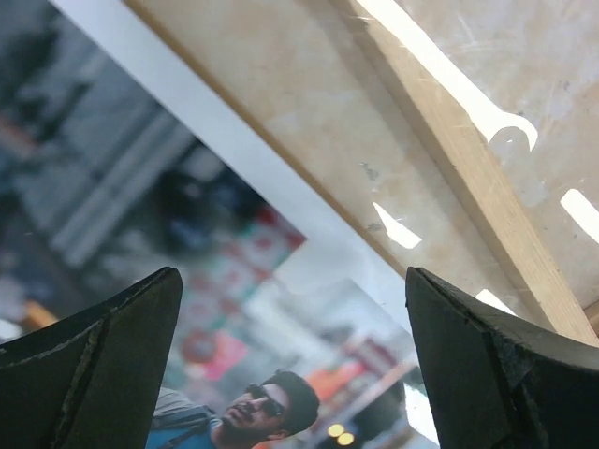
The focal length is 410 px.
**Question:** which one closer to camera, the spot at pixel x=98, y=391 or the spot at pixel x=386, y=18?
**Answer:** The spot at pixel x=98, y=391 is closest.

**Question:** Now determine: the spot at pixel x=529, y=256 or the spot at pixel x=15, y=137, which is farther from the camera?
**Answer:** The spot at pixel x=529, y=256, by depth.

**Question:** Please determine how far apart the spot at pixel x=372, y=38 and the spot at pixel x=15, y=137 are. [centimeters]
**Answer:** The distance is about 14.3 centimeters.

**Question:** Distance between the spot at pixel x=98, y=391 and the spot at pixel x=386, y=18 please
[centimeters]
**Answer:** About 15.5 centimeters, straight-line.

**Question:** Let me check the distance from the spot at pixel x=34, y=54 to the spot at pixel x=529, y=256. [centimeters]
**Answer:** Estimated: 21.6 centimeters.

**Question:** Is the spot at pixel x=34, y=54 out past 9.1 centimeters from the camera?
**Answer:** yes

**Question:** Depth reading at the spot at pixel x=372, y=38, in centimeters?
**Answer:** Close to 15.7 centimeters.

